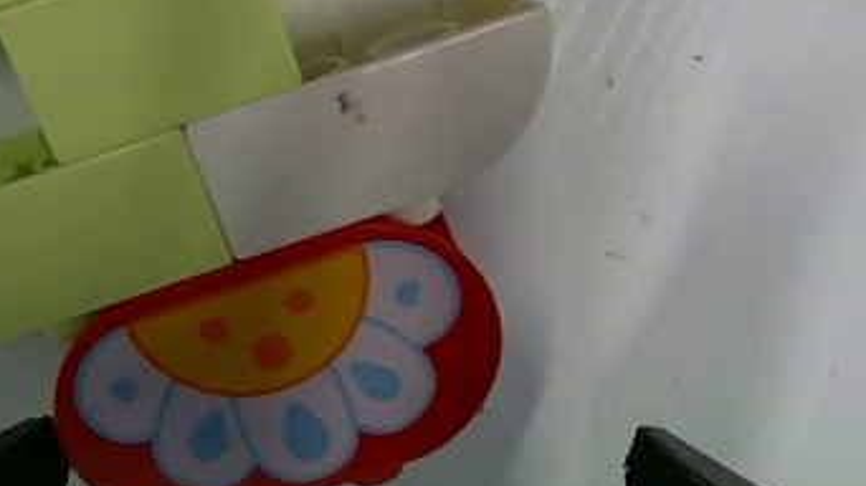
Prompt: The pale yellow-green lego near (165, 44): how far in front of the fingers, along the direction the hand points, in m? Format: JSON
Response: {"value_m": 0.017}

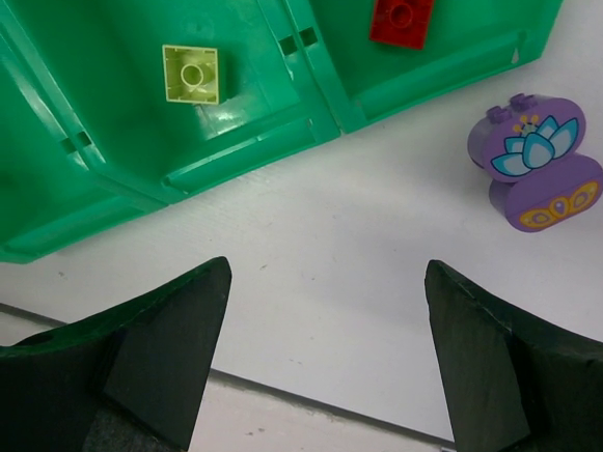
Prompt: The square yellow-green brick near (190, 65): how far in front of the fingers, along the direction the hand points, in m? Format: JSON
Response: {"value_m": 0.138}

